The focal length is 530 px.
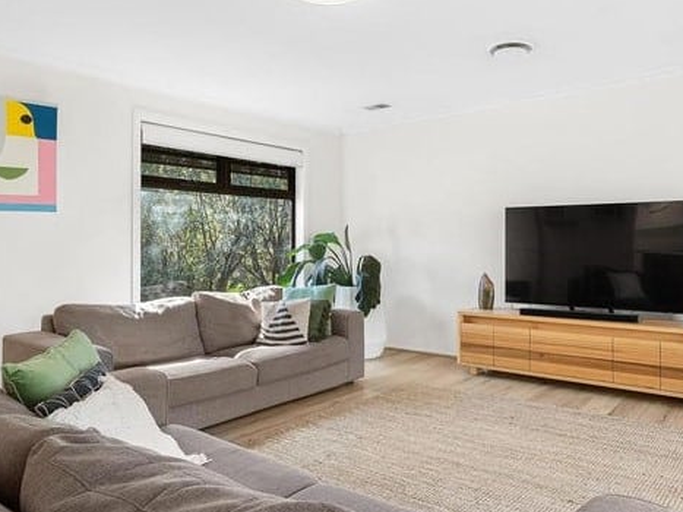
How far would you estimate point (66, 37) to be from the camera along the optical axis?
11.5 feet

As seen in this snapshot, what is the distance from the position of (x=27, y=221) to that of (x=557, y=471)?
3.73 metres

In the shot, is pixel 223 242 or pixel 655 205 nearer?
pixel 655 205

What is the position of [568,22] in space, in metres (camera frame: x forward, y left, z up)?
(2.93, -1.34, 1.38)

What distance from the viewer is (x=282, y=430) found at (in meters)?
3.37

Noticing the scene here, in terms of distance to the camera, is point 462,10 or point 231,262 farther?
point 231,262

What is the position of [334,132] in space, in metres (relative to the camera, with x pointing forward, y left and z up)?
(6.09, 0.06, 1.42)

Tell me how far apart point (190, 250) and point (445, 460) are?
311cm

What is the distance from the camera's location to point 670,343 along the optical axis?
3.45m

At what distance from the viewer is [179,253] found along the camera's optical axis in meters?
4.93

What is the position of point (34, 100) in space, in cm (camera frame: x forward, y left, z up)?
(396, 211, 109)

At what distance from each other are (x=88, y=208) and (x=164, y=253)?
782 millimetres

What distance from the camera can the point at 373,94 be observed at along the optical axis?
4583mm

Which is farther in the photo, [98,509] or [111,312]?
[111,312]

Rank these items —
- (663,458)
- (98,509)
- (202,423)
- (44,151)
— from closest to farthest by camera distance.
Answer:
(98,509), (663,458), (202,423), (44,151)

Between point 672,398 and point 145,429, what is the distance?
11.7 feet

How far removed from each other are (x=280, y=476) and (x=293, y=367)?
6.98ft

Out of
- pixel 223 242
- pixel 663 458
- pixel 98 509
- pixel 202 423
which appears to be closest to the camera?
pixel 98 509

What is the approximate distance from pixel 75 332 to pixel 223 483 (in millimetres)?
1438

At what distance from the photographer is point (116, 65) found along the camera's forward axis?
3991mm

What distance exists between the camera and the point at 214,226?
5176 mm

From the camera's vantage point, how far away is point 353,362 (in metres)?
4.31

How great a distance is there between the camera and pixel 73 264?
415 centimetres
